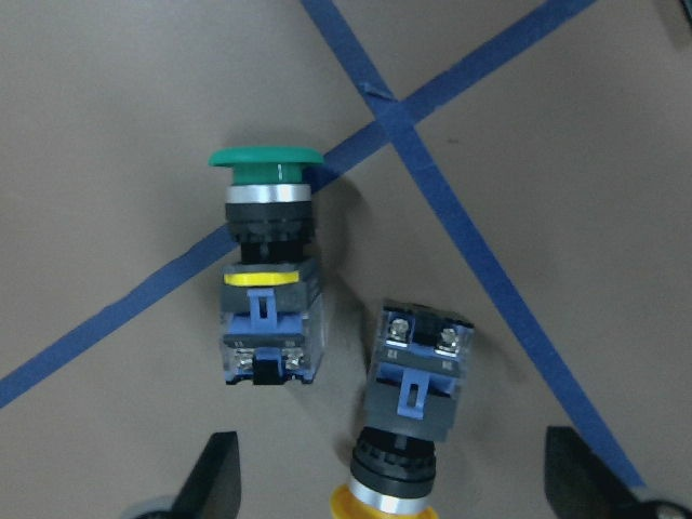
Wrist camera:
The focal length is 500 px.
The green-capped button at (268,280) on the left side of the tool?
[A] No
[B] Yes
B
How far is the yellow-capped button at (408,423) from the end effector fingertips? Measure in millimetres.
9 millimetres
